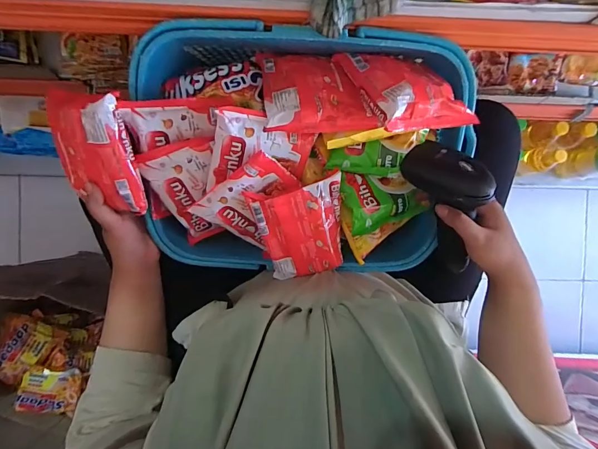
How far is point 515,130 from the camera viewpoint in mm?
503

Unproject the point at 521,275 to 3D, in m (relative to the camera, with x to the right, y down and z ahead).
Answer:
(0.239, 0.055, 0.366)

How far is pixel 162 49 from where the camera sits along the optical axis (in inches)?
14.43

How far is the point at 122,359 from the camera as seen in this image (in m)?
0.404

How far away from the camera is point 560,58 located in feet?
1.918

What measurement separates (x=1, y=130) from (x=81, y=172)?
2.313 ft

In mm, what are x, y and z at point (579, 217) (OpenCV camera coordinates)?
(936, -23, 1141)

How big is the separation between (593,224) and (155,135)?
1413 millimetres

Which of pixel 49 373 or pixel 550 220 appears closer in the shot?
pixel 49 373

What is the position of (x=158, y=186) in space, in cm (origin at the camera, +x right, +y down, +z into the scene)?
(-15.9, -4.3, 38.6)

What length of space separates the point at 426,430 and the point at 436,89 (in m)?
0.305

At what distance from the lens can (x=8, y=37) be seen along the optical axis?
51.3 centimetres

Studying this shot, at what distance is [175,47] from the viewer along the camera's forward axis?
0.383 metres

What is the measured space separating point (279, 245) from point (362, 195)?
0.373ft

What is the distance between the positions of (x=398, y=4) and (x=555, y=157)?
702 millimetres

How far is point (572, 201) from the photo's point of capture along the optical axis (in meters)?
1.157

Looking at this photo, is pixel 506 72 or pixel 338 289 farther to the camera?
pixel 506 72

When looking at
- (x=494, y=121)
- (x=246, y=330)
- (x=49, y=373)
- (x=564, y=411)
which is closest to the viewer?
(x=246, y=330)

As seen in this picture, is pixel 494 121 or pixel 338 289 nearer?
pixel 338 289

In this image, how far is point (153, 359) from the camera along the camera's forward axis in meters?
0.410

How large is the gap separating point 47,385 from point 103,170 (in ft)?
2.326

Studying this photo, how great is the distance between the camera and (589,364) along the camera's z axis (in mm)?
1153

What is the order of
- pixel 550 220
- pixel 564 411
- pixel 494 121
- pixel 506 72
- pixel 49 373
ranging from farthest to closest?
pixel 550 220 → pixel 49 373 → pixel 506 72 → pixel 494 121 → pixel 564 411
